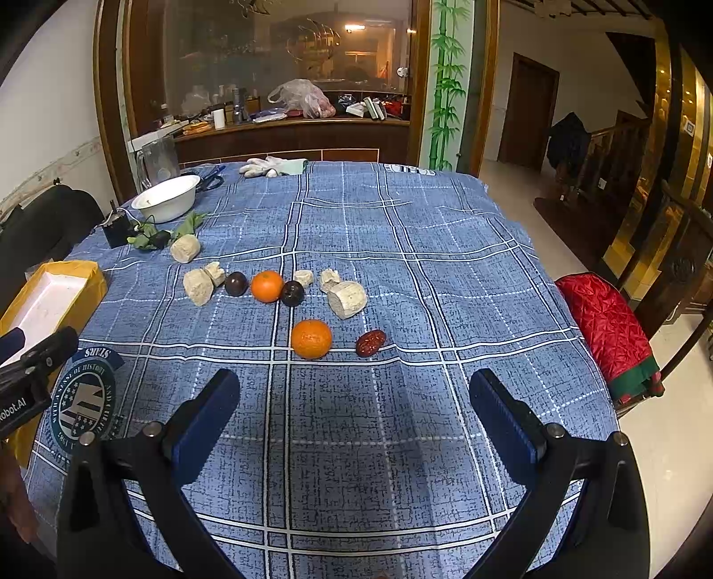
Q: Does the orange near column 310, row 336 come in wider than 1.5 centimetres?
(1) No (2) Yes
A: 2
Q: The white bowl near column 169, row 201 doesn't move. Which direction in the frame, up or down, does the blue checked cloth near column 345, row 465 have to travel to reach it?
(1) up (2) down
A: 1
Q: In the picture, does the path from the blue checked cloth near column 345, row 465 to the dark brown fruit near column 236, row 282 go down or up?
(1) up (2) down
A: 1
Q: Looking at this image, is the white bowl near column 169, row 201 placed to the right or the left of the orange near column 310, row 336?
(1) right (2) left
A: 2
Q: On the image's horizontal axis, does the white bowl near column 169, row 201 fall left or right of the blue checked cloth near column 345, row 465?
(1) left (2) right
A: 1
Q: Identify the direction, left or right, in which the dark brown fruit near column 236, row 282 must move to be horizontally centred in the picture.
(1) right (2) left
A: 1
